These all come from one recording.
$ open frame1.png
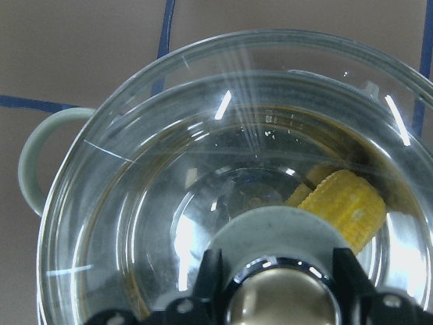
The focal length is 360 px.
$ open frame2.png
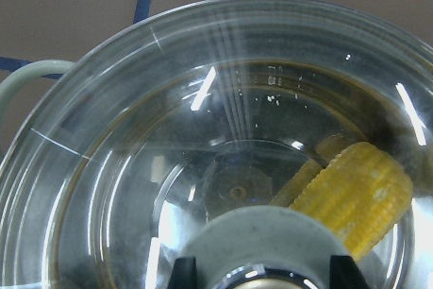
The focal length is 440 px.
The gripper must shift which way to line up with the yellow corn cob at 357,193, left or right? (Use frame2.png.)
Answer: right
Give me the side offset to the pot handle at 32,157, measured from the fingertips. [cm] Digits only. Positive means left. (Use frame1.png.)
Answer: +13.6
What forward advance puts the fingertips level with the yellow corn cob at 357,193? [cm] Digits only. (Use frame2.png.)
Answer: 8.2
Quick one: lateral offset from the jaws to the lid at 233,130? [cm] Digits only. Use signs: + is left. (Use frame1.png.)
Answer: +2.3
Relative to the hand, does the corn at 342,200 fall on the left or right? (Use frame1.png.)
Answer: right
